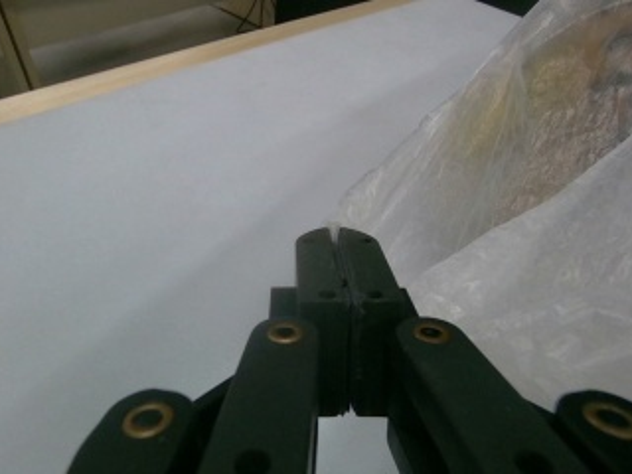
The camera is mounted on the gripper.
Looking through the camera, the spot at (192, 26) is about 199.3 centimetres away.
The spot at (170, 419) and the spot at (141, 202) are 22.8 centimetres apart.
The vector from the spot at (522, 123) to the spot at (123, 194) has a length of 22.2 centimetres.
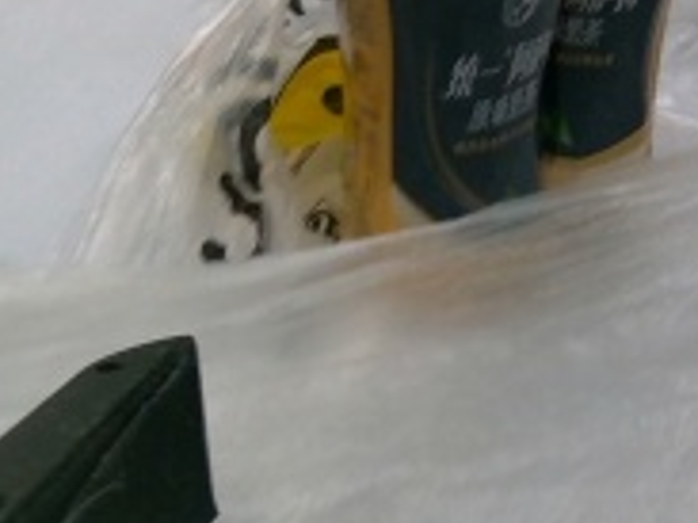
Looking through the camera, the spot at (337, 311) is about 22.4 centimetres away.
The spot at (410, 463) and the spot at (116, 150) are 18.0 centimetres apart.
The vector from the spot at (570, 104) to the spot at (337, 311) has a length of 9.2 centimetres.
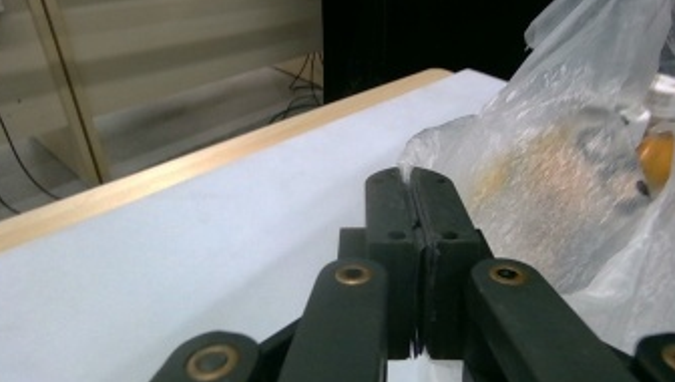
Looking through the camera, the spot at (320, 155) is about 46.9 centimetres away.
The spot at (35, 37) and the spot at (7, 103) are 19.4 centimetres apart.
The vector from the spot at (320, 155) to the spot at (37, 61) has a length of 115.8 centimetres.
